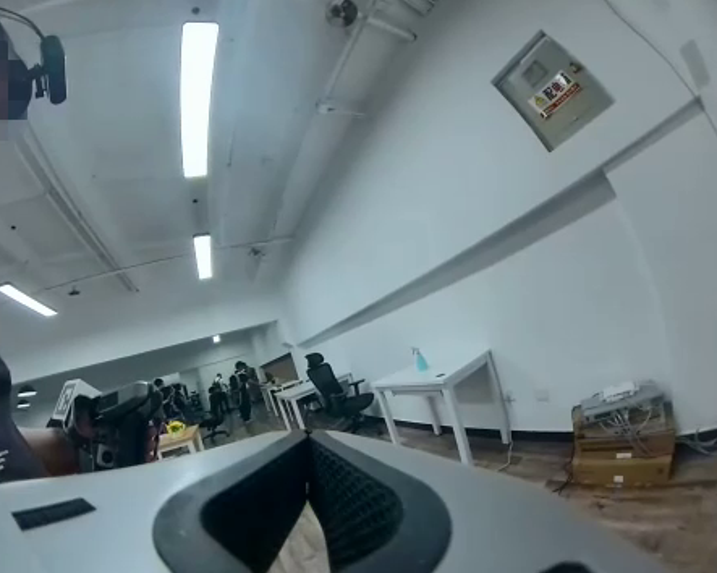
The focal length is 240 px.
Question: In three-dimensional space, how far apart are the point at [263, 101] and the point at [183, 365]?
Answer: 5.10 m

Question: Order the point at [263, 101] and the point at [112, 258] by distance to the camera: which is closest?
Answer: the point at [263, 101]

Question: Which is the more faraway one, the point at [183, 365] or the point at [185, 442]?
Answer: the point at [183, 365]

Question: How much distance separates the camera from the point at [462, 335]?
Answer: 1.92 m

